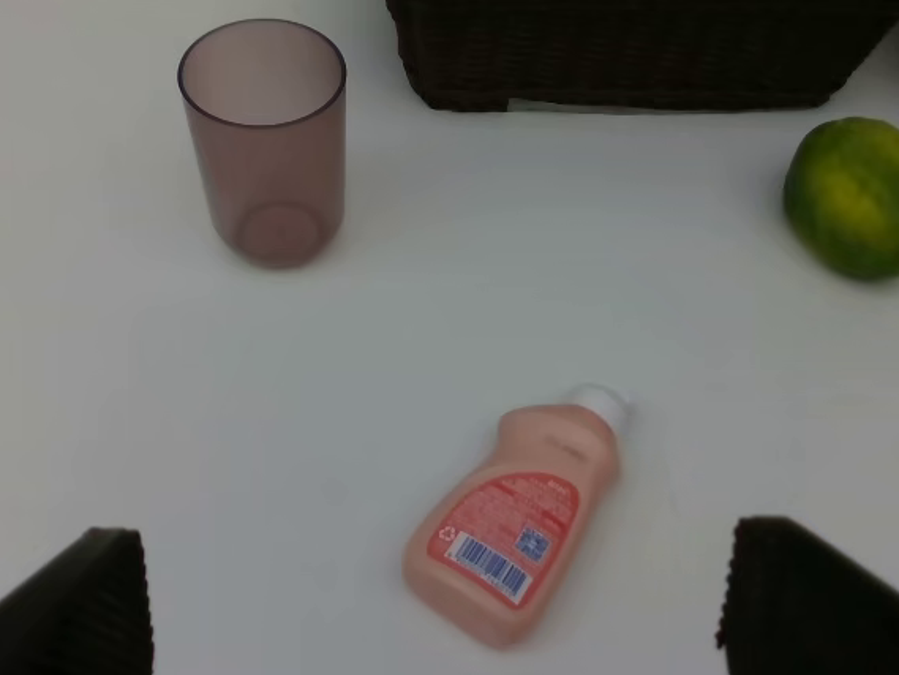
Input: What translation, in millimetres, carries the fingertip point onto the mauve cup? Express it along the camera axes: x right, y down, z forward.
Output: (-70, -139, 314)
